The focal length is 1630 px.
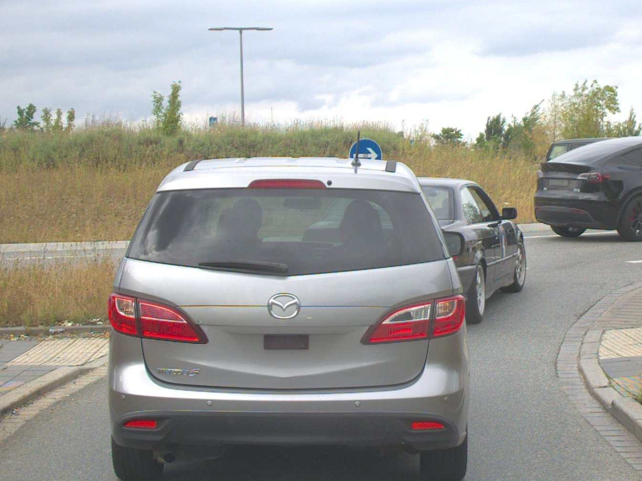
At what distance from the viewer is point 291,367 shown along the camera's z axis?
24.1 ft

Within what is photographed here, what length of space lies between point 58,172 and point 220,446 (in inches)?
1040

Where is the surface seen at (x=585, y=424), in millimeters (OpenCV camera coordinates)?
(1631, 1126, 10056)

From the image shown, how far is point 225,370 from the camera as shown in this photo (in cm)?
732

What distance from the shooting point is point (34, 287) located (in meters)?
15.9

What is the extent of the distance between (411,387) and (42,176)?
82.4 ft

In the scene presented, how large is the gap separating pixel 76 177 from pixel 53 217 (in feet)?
17.0

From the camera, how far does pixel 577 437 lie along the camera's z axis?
9590 mm

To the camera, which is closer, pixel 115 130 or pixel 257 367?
pixel 257 367

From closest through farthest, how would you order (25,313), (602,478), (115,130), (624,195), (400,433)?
(400,433) → (602,478) → (25,313) → (624,195) → (115,130)

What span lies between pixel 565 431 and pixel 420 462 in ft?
7.93

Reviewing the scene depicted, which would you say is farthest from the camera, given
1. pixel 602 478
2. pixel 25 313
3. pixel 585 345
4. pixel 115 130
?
pixel 115 130

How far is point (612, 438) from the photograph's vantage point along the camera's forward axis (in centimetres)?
950

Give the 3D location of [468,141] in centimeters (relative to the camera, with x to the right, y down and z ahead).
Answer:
(344, -228, 3790)

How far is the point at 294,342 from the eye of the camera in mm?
7519

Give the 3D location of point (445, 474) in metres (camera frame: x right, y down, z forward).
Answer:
(0.56, 1.04, 7.32)

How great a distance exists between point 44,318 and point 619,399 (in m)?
6.14

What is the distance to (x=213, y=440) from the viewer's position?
7303 millimetres

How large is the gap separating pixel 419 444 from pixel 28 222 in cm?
2101

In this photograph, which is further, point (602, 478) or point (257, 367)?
point (602, 478)

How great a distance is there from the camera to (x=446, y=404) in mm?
7258

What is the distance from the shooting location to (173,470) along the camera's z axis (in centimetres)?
734

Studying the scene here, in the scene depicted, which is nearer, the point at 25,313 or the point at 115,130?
the point at 25,313
